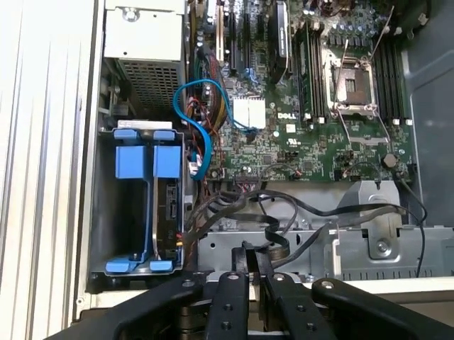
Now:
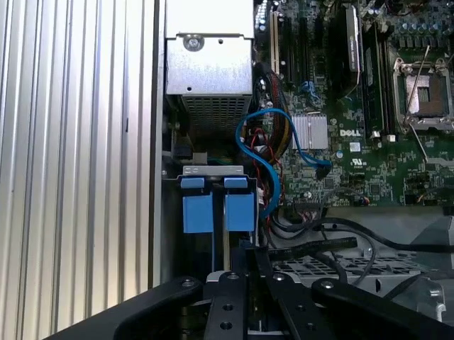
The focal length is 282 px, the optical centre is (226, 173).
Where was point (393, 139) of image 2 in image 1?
[322, 121]
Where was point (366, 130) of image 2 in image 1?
[300, 114]
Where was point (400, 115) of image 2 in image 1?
[330, 102]
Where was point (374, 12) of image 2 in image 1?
[308, 13]
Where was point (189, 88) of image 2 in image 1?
[125, 53]
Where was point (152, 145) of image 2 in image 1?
[88, 99]
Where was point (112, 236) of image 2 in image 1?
[61, 206]
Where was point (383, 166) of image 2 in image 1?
[315, 145]
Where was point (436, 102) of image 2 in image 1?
[360, 92]
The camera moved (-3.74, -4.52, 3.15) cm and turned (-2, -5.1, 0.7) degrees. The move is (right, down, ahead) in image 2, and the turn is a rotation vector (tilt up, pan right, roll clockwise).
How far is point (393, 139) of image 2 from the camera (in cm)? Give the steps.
Same point in image 1: (322, 121)
Lens distortion: small
With the camera's turn undone = (322, 121) rotated by (2, 5.1, -0.7) degrees = (351, 107)
Parallax in x = 351 − 393 = -42 px
Pixels from centre = 351 − 226 = 125 px
Depth = (focal length × move right − pixels from centre × move ahead) ÷ parallax = (282 × (-3.74) − 125 × 3.15) ÷ (-42) = (-1054.68 − 393.75) ÷ (-42) = -1448.43 ÷ (-42) = 34.5 cm
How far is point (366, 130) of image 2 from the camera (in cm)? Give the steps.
Same point in image 1: (300, 114)
Lens distortion: small
With the camera's turn undone = (300, 114) rotated by (2, 5.1, -0.7) degrees = (327, 101)
Parallax in x = 327 − 366 = -39 px
Pixels from centre = 327 − 226 = 101 px
Depth = (focal length × move right − pixels from centre × move ahead) ÷ parallax = (282 × (-3.74) − 101 × 3.15) ÷ (-39) = (-1054.68 − 318.15) ÷ (-39) = -1372.83 ÷ (-39) = 35.2 cm
